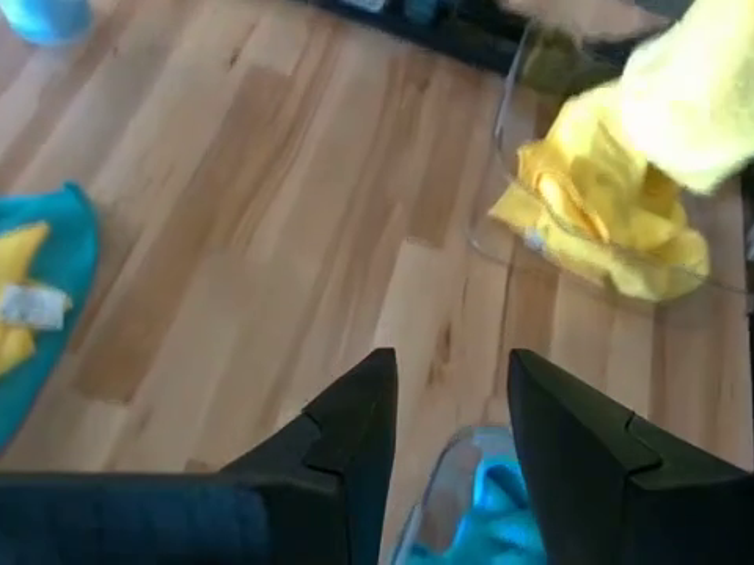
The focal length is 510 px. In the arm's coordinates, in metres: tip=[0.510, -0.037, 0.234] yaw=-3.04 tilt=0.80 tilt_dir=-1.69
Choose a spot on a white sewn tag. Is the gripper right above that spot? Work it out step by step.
White sewn tag: pixel (32, 308)
Spot straight below the gripper: (349, 472)
Gap right in the image ≈ -0.188 m
Gap up in the image ≈ 0.081 m
Image right, in the arm's axes = (cos(yaw), sin(yaw)) = (cos(-3.04), sin(-3.04)) = (-0.995, -0.101)
Image up, in the arm's axes = (-sin(yaw), cos(yaw)) = (0.101, -0.995)
Move = gap right × image right + gap up × image up = -0.188 × (-0.995, -0.101) + 0.081 × (0.101, -0.995) = (0.195, -0.062) m
New position = tip + move = (0.510, -0.037) + (0.195, -0.062) = (0.705, -0.099) m
Length of the move = √(0.195² + (-0.062)²) = 0.205 m
Lined up (within 0.02 m)? 0.205 ≥ 0.02, so no
